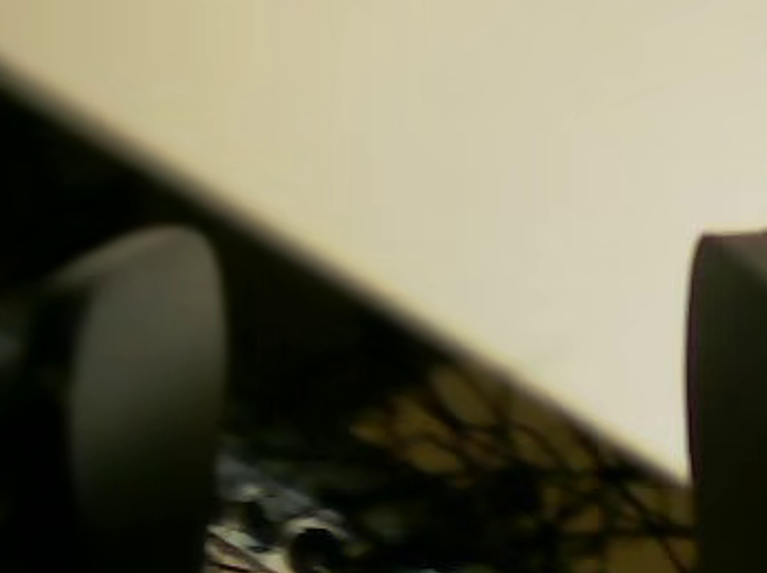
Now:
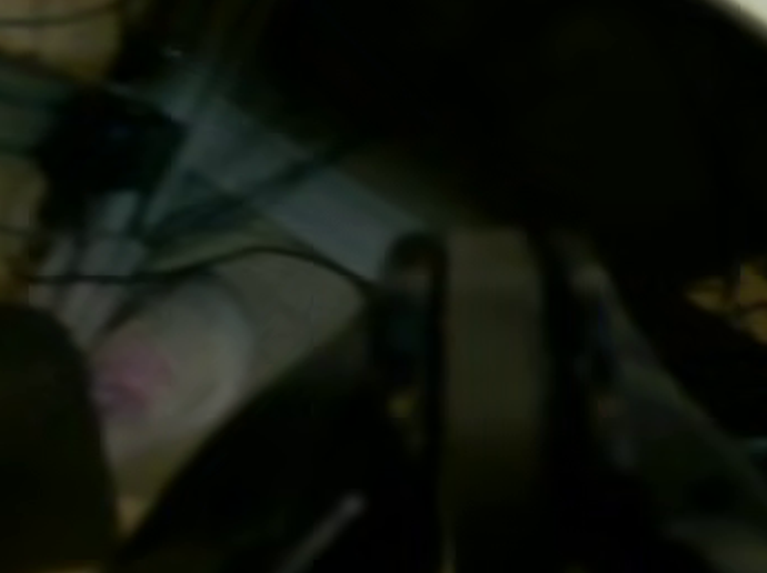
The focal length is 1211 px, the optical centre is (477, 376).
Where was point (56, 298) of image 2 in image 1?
out of view
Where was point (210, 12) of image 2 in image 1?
out of view
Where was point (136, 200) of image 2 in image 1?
out of view
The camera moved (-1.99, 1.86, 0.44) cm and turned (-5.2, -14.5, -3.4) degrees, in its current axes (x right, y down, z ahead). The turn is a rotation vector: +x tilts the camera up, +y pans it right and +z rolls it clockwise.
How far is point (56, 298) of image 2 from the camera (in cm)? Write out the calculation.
Same point in image 1: out of view, so can't triangulate
Depth ≈ 95.3 cm
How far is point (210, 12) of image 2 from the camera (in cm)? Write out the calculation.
Same point in image 1: out of view, so can't triangulate
Depth ≈ 93.4 cm
